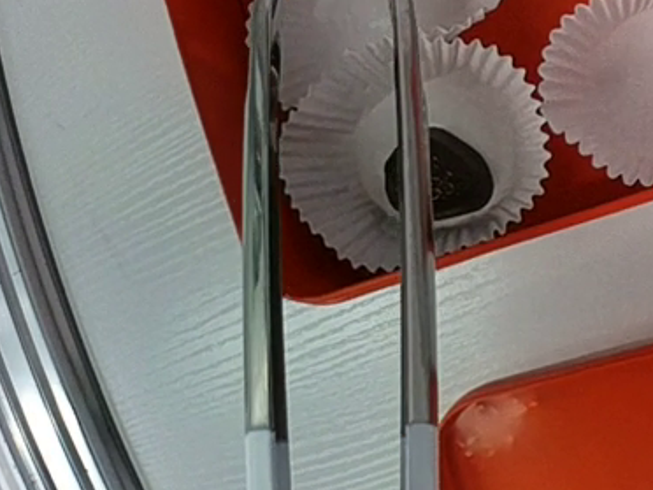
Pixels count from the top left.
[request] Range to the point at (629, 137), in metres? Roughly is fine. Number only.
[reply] 0.16
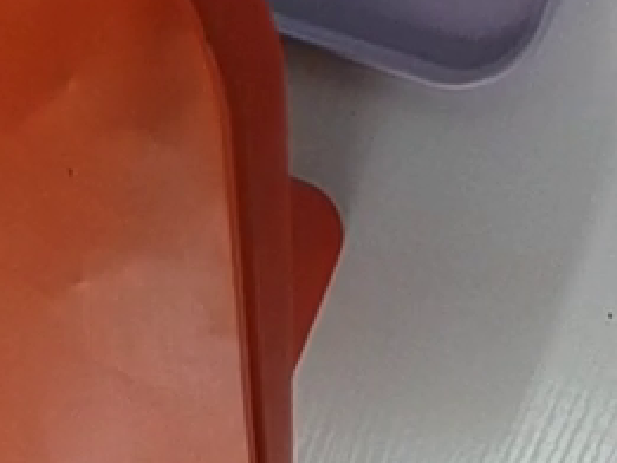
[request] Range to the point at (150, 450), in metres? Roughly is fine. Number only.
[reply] 0.10
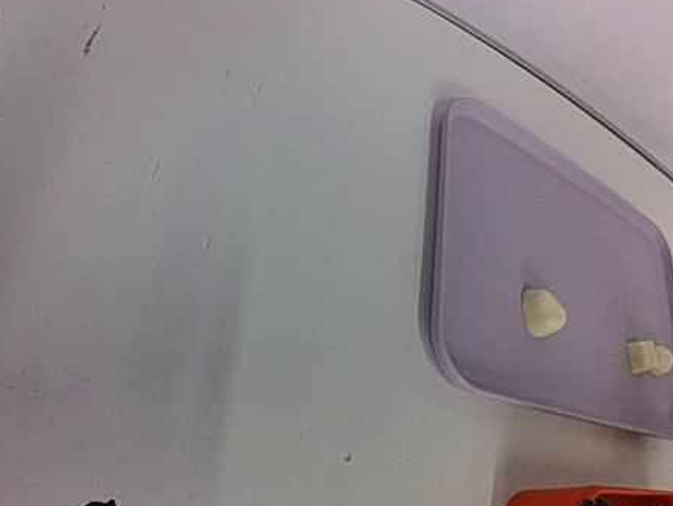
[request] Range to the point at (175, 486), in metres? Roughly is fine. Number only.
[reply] 0.20
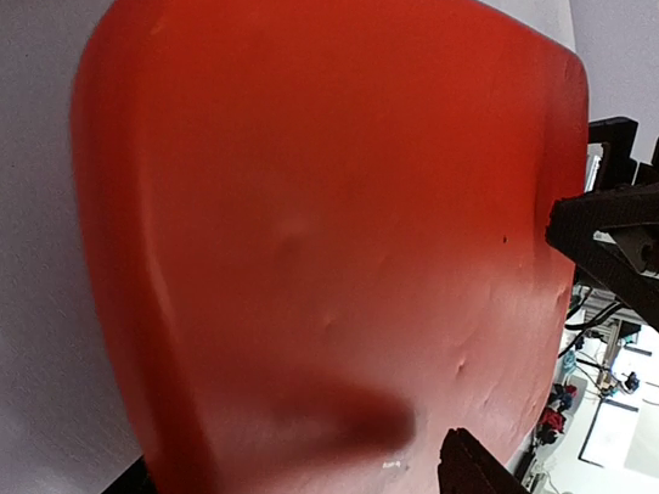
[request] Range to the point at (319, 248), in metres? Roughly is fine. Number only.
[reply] 0.07
